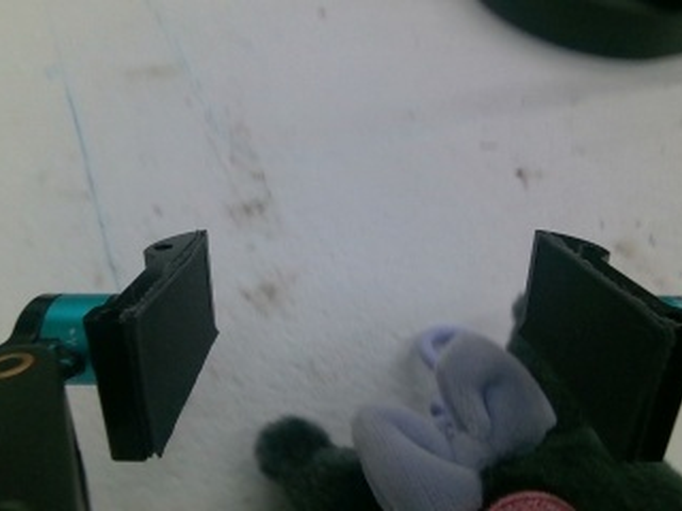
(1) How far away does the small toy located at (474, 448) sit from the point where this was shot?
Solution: 10.2 centimeters.
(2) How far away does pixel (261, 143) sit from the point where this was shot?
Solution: 19.3 centimeters.
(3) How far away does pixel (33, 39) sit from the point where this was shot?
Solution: 21.8 centimeters.
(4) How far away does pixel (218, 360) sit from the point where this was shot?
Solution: 13.4 centimeters.
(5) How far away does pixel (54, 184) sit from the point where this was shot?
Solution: 16.5 centimeters.
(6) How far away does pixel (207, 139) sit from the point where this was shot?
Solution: 19.1 centimeters.
